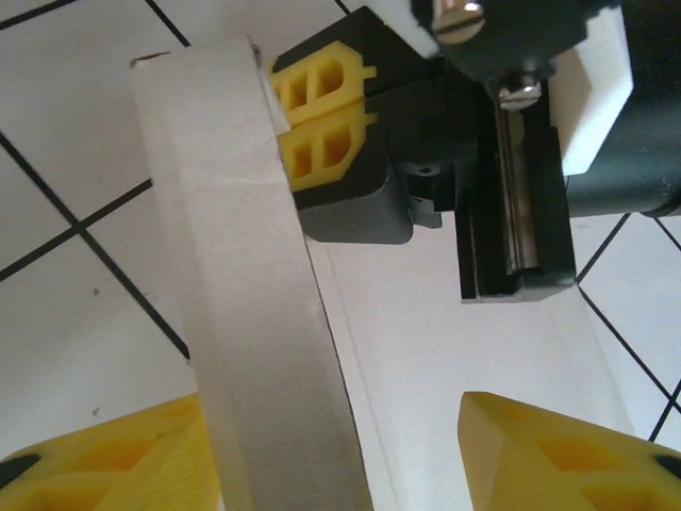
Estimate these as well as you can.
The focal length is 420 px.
the point at (575, 225) or the point at (310, 139) in front	the point at (310, 139)
the point at (646, 34) or the point at (99, 152) in front	the point at (646, 34)
the point at (438, 127) or the point at (439, 409) in front	the point at (438, 127)
depth reading for the point at (546, 100)	9.3 centimeters
straight-line distance the point at (310, 139) to the point at (438, 127)	3.8 centimeters
